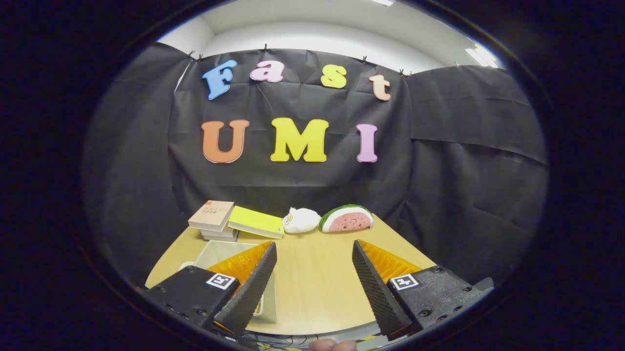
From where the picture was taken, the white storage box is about thirty-nine centimetres away.
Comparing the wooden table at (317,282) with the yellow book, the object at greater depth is the yellow book.
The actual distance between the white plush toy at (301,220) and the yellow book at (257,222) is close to twenty-one centimetres.
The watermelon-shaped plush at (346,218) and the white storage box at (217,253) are sixty-three centimetres apart.
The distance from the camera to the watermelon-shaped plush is seventy-eight centimetres.
